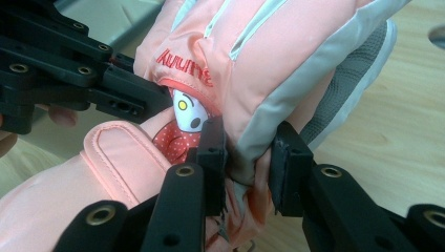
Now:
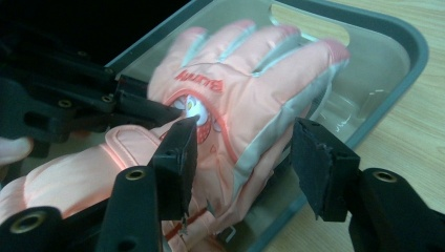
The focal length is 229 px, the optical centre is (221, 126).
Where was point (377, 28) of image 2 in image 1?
out of view
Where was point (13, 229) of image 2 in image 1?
on the gripper
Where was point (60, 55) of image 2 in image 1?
moved
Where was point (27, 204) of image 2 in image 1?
out of view
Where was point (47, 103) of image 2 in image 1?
moved
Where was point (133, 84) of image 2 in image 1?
moved
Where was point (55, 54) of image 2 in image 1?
moved
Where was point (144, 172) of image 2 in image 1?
on the gripper
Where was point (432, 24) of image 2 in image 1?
out of view
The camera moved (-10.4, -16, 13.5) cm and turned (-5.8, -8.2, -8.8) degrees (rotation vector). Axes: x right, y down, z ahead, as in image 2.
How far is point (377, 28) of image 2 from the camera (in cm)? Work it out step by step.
In image 1: out of view, so can't triangulate
Depth: about 15.4 cm
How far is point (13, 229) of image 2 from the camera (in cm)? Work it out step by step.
In image 1: it moves with the camera, so can't triangulate
Depth: about 5.1 cm
